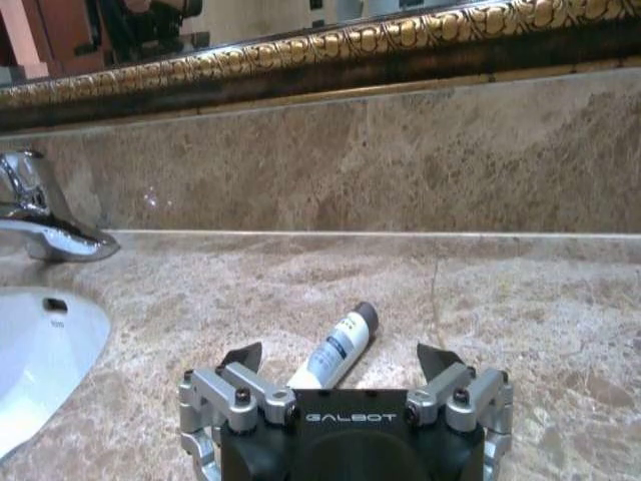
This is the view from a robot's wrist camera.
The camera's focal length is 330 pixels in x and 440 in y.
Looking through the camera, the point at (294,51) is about 36 cm away.
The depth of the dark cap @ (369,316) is 25 cm.
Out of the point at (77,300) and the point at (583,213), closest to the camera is the point at (583,213).
